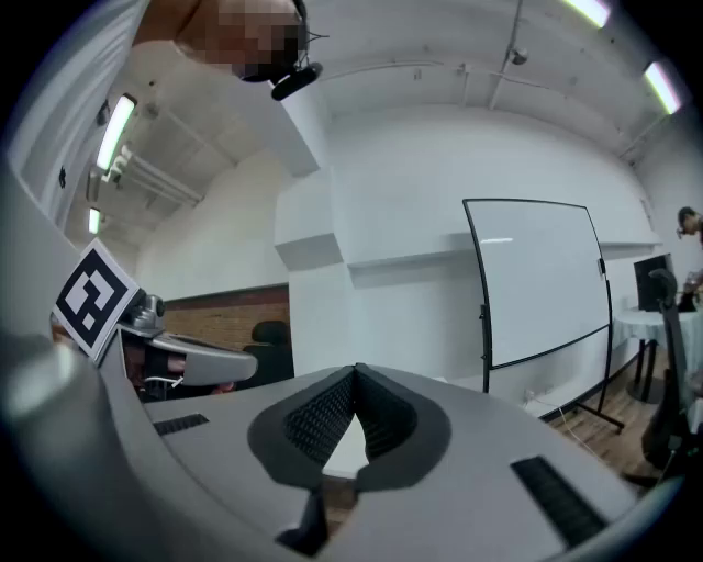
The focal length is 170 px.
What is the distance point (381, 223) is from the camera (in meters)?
1.04

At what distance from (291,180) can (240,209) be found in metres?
0.85

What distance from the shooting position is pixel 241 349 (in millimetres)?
1339

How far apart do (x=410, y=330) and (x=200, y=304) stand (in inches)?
90.69

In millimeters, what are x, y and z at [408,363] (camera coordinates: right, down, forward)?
(360, 559, 1003)

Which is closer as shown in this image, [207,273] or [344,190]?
[344,190]

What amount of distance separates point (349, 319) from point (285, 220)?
75.6cm

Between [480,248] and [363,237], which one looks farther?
[363,237]

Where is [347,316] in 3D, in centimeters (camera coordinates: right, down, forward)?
(-3.6, 21.7, 95.8)

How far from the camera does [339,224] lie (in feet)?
3.32

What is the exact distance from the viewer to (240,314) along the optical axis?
55.35 inches

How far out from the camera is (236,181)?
1606mm

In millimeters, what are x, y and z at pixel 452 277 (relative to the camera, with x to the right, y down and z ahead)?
(666, -18, 1029)

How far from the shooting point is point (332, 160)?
1.22m

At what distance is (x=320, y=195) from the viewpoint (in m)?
0.96

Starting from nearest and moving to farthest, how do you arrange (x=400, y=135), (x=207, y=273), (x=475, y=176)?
(x=475, y=176), (x=400, y=135), (x=207, y=273)

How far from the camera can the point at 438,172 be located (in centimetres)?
101.4

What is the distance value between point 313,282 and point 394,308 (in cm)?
56.4

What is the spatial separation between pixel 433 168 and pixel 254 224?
1.58 meters

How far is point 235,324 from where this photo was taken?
55.25 inches

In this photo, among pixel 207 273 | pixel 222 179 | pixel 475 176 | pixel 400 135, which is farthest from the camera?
pixel 222 179

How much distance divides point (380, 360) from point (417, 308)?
0.43 meters

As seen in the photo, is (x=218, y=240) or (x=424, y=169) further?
(x=218, y=240)
